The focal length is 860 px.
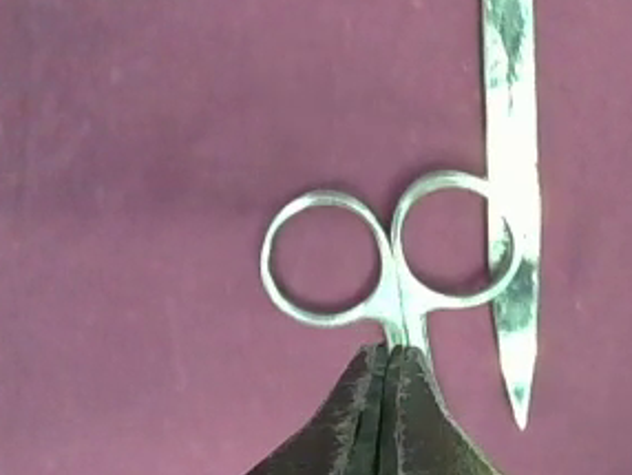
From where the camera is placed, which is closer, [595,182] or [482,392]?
[595,182]

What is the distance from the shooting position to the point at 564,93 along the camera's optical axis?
6.56 inches

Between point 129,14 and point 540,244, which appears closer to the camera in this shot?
point 129,14

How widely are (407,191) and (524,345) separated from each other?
0.155 ft

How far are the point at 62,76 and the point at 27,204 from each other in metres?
0.028

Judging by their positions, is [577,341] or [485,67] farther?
[577,341]

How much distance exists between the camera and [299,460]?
9.5 centimetres

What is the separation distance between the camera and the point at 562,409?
201 mm

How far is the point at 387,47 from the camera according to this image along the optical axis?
163mm

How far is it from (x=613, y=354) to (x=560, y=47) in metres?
0.075

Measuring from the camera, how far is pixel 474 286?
186 mm

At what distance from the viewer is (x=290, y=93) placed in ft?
0.551

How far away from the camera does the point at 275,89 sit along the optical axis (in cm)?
16.7

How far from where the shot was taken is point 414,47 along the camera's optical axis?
0.163 metres

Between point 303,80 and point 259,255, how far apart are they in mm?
39

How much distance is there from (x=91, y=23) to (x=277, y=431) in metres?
0.099

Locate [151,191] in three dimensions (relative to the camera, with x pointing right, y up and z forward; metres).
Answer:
(-0.032, 0.009, 0.177)

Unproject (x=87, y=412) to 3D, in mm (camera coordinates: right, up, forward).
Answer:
(-50, -39, 201)

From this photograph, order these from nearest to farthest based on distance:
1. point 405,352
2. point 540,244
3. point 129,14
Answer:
1. point 405,352
2. point 129,14
3. point 540,244

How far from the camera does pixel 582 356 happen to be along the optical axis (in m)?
0.194

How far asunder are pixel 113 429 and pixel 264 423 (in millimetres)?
33

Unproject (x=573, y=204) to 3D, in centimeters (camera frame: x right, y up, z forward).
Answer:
(5.5, 0.7, 17.7)

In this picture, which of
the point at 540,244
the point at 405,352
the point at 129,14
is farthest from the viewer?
the point at 540,244
